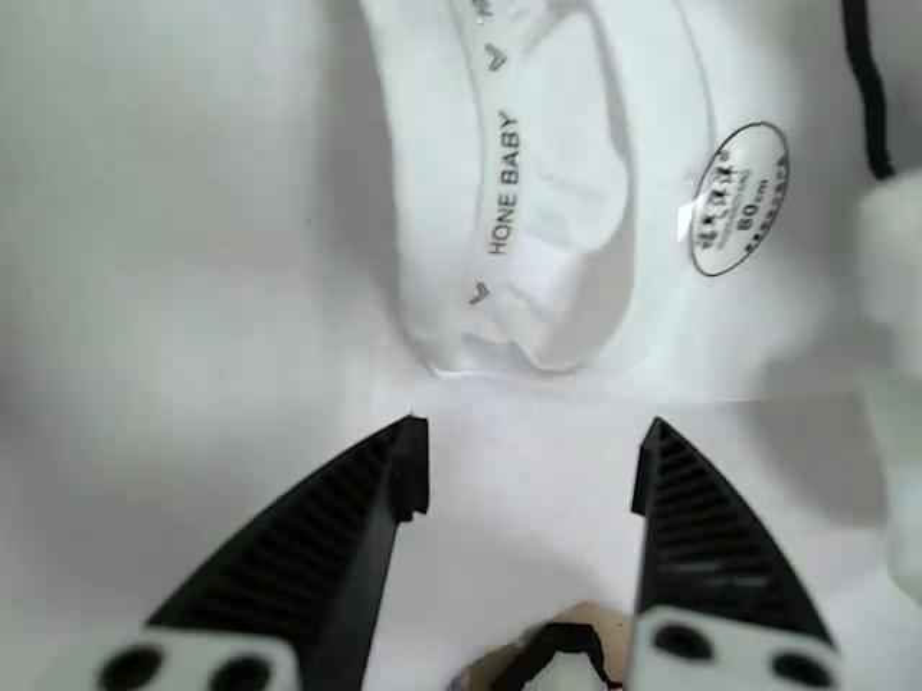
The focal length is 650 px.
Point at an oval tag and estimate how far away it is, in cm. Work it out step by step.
Position in the image: (738, 196)
Endpoints: (700, 183), (776, 215)
Apparent size = √((776 - 700)² + (215 - 183)²) = 82 px
True size ≈ 2.0 cm
Distance = focal length × true size / apparent size = 650 × 2.0 / 82 = 15.9 cm
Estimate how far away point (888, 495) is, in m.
0.18
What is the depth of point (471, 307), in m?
0.16
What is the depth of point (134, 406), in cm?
17.2
